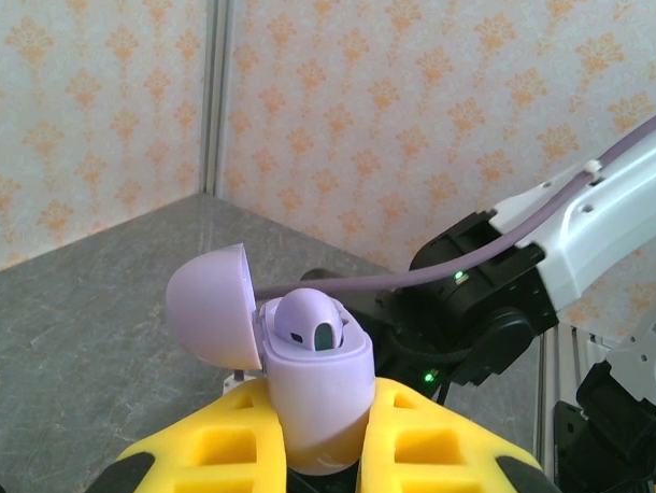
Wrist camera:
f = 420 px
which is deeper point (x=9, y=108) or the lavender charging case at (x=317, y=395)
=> Point (x=9, y=108)
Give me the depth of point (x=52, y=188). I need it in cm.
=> 62.1 centimeters
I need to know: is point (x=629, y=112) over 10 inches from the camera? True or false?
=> True
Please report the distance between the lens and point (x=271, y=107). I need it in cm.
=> 81.9 centimeters
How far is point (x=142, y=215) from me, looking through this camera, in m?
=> 0.766 meters
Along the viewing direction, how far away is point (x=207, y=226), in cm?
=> 78.1 centimeters
